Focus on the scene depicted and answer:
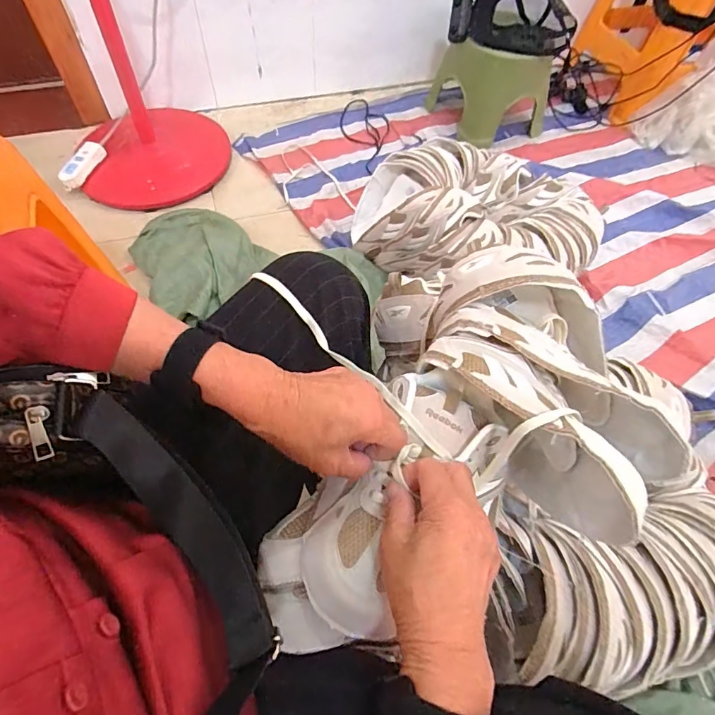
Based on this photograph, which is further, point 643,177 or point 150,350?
point 643,177

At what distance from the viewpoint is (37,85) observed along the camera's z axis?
148.7cm

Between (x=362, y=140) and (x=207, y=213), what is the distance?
0.53m

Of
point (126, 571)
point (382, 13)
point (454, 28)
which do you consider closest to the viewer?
point (126, 571)

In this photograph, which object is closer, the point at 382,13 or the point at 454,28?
the point at 454,28

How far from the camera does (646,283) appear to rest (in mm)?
1034

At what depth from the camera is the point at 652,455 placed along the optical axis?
39.7 centimetres

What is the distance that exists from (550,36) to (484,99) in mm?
198

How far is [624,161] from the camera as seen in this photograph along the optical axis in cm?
129.3

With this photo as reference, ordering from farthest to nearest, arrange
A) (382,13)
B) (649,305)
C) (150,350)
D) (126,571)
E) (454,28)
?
(382,13) → (454,28) → (649,305) → (150,350) → (126,571)

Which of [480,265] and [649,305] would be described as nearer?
[480,265]

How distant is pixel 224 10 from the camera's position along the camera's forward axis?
3.818ft

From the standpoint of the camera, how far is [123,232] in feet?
3.61

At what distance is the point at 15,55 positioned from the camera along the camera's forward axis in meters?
1.39

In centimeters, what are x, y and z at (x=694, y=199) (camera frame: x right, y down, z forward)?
(91.1, -43.1, 124.3)

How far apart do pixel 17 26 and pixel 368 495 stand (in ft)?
5.92

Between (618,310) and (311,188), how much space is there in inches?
31.16

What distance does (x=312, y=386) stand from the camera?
325 mm

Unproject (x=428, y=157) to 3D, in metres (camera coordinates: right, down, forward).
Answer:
(0.156, -0.449, 0.998)

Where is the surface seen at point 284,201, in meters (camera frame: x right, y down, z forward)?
(-0.194, -0.410, 1.154)

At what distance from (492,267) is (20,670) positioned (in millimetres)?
455

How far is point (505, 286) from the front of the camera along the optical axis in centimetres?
45.0

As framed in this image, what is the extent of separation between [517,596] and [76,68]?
1.72m
